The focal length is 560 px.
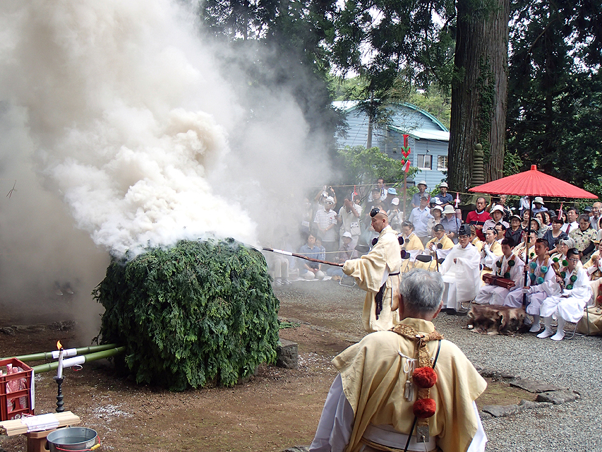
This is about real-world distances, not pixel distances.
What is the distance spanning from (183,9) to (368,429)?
23.9ft

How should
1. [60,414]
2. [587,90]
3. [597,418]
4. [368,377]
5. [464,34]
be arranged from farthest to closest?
1. [587,90]
2. [464,34]
3. [597,418]
4. [60,414]
5. [368,377]

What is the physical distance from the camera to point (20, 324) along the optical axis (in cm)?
753

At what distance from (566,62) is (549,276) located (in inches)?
369

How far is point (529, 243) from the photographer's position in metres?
9.93

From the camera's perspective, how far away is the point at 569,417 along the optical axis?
505 cm

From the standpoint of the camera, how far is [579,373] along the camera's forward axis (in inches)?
253

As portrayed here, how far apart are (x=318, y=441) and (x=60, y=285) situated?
8.39 m

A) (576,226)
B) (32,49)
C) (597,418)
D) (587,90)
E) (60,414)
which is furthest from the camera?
(587,90)

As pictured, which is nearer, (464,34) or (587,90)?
(464,34)

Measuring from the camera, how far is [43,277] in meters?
9.80

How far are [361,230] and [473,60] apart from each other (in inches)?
180

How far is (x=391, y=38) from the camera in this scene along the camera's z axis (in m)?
11.2

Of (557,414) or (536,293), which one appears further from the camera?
(536,293)

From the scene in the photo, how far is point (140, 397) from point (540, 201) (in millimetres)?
10194

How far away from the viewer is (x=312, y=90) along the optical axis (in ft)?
45.7

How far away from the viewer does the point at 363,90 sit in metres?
12.5

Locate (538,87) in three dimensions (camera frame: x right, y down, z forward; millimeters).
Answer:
(6578, -3838, 15690)

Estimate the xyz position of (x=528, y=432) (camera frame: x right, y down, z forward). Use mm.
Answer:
(1860, 1691, 4641)

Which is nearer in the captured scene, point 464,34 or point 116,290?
point 116,290

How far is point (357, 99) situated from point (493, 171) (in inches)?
142

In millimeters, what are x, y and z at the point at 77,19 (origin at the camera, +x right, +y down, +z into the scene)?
(-2737, -2526, 6798)

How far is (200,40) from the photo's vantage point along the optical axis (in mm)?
10114
